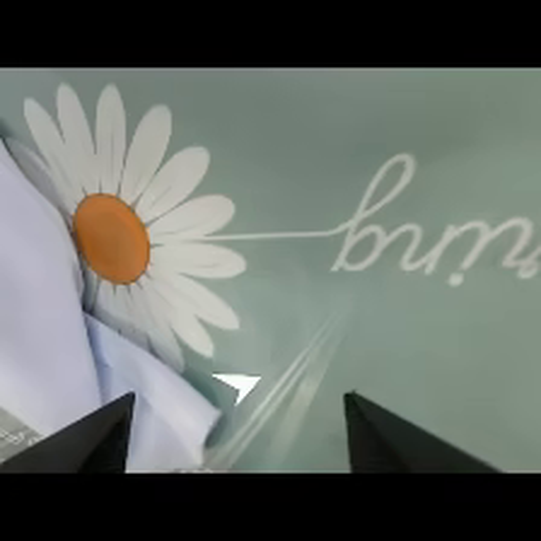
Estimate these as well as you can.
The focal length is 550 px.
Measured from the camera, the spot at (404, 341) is 195 millimetres away.
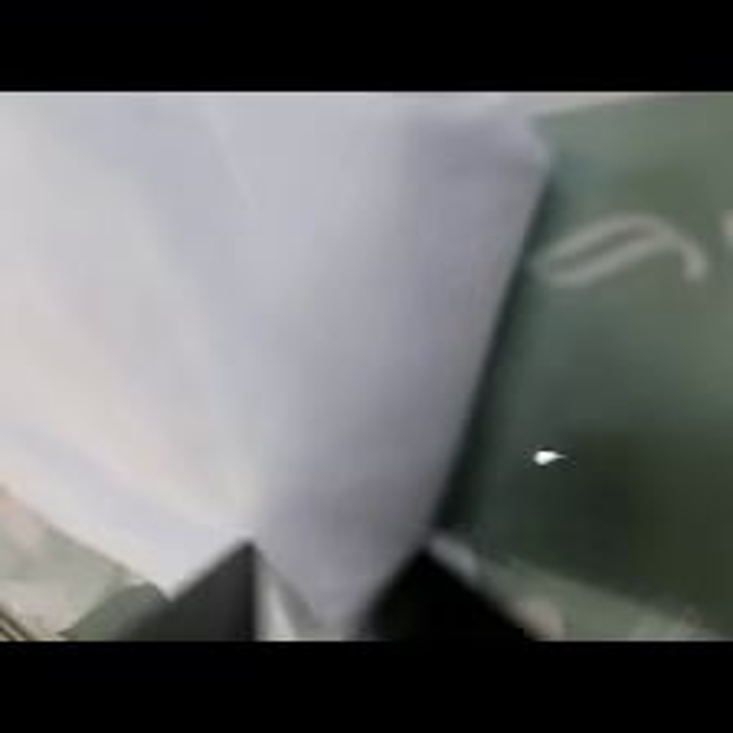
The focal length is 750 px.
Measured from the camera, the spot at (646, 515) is 130 millimetres away.
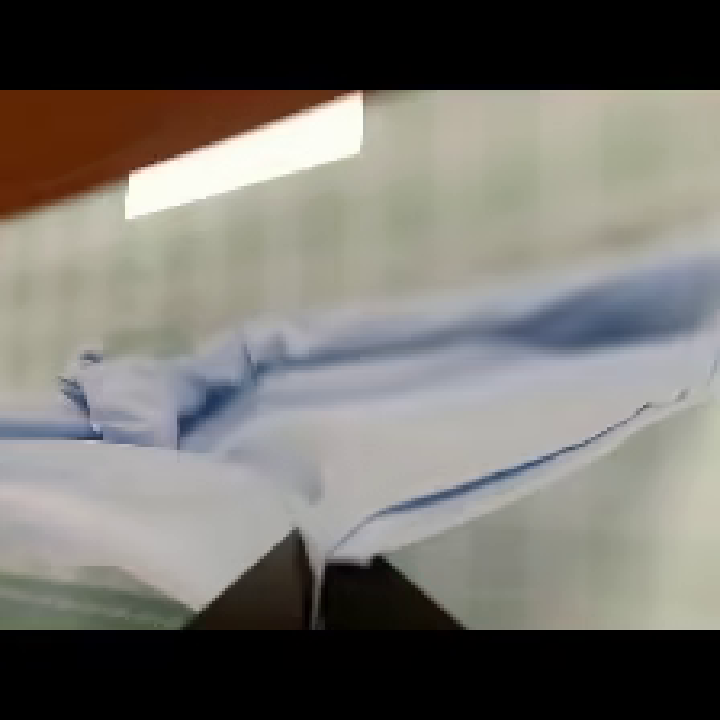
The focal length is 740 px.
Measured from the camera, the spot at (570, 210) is 470 millimetres away.
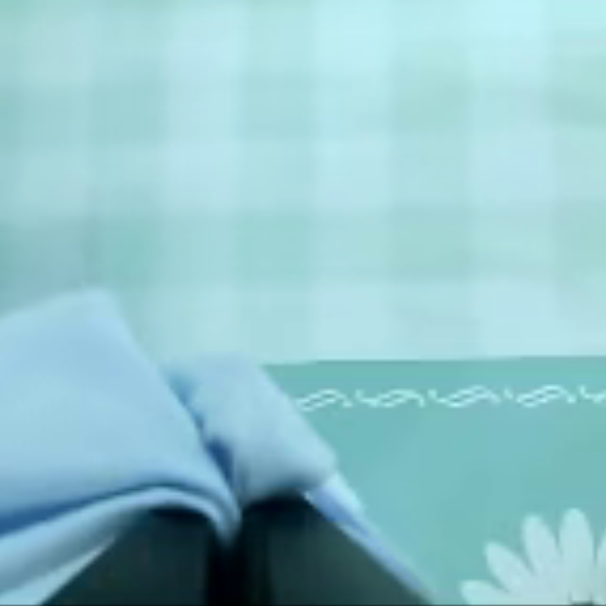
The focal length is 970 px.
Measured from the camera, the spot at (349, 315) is 495 millimetres away.
